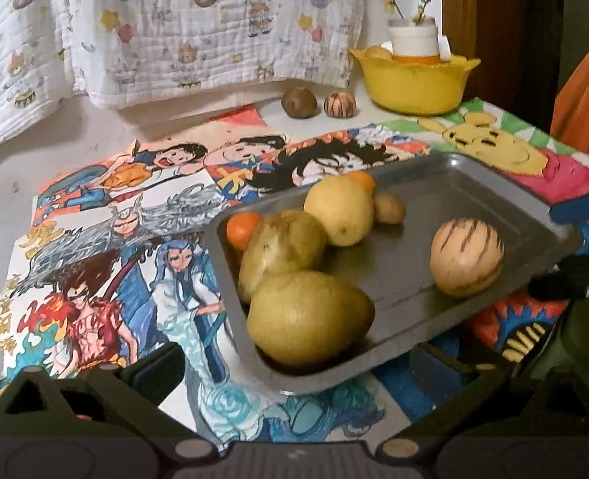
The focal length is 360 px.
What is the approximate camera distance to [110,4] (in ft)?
1.08

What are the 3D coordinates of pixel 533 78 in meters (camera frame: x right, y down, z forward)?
(0.545, -0.379, 0.611)

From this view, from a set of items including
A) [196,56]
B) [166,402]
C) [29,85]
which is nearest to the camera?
[166,402]

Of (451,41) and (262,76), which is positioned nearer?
(262,76)

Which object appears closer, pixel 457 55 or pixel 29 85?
pixel 29 85

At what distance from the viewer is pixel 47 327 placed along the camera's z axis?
226mm

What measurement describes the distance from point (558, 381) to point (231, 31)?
551 millimetres

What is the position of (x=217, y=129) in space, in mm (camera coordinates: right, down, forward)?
(-123, -177, 538)

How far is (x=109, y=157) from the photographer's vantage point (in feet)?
1.62

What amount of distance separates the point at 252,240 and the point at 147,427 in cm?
17.7

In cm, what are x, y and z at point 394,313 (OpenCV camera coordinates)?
(6.7, 4.9, 22.7)

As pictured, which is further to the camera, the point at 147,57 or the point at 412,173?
the point at 147,57

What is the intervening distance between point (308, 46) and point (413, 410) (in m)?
0.54

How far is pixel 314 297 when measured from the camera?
0.593 feet

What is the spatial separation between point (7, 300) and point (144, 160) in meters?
0.30

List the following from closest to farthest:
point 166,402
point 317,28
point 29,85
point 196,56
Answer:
point 166,402 → point 29,85 → point 196,56 → point 317,28

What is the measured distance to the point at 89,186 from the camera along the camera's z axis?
425 mm

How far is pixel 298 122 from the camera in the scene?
0.55 meters

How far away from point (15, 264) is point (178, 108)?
0.32 metres

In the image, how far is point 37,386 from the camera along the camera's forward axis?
2.84 inches

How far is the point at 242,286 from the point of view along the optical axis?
0.23m

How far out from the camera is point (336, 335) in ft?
0.58

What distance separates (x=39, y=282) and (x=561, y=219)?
0.45m
